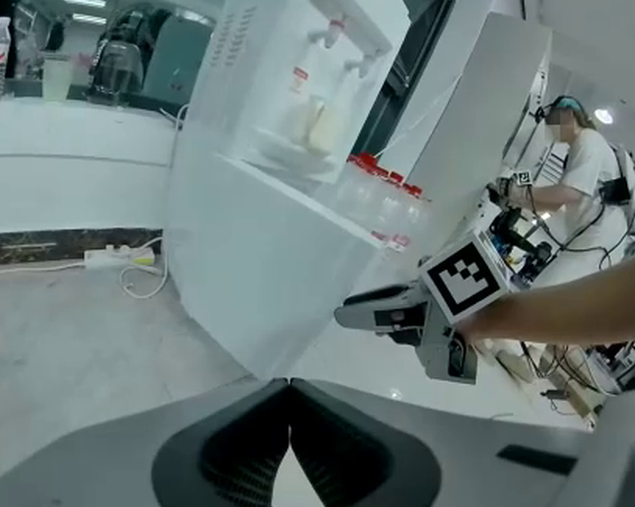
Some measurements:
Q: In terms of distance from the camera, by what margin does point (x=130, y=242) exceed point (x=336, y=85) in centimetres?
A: Approximately 11.3 cm
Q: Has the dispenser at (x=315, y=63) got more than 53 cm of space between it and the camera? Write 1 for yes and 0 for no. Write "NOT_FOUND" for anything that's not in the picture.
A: 0
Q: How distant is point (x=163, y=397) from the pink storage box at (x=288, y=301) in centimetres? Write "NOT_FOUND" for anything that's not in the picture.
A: NOT_FOUND
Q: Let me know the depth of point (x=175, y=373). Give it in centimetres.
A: Approximately 39.0 cm
